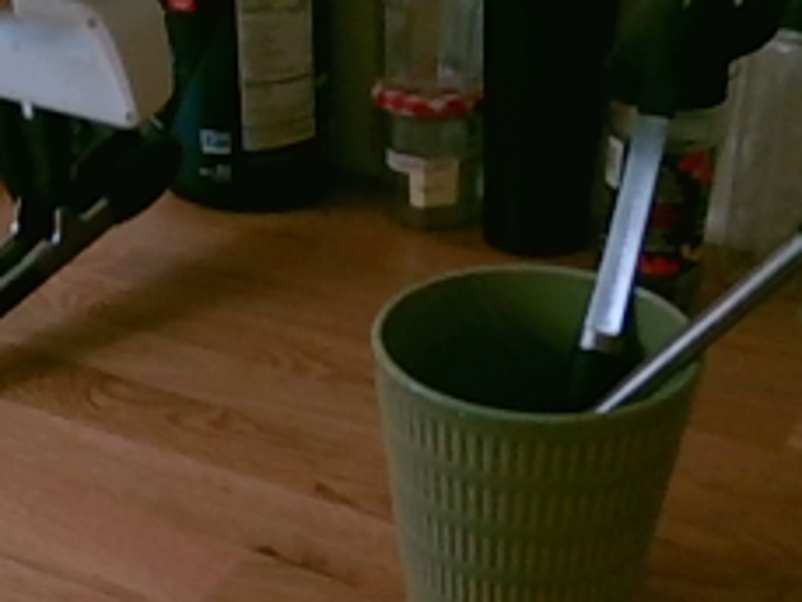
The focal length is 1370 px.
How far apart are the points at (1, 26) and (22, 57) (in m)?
0.020
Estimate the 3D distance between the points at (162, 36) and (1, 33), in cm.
9.0
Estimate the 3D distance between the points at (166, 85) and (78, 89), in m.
0.047
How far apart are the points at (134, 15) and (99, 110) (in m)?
0.058
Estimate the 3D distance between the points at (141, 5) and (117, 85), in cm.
4.3
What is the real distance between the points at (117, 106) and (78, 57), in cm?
3.2
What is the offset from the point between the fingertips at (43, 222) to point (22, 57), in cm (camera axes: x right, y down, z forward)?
1.2, -7.5, -9.9
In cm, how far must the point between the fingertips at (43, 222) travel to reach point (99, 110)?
12.5
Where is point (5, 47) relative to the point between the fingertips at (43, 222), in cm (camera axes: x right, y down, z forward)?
0.2, -8.1, -9.7
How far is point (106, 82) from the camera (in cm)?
72.6
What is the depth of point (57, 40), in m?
0.730
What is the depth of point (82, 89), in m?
0.738
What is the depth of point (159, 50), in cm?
73.1
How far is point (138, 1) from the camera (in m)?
0.712
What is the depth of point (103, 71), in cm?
72.3
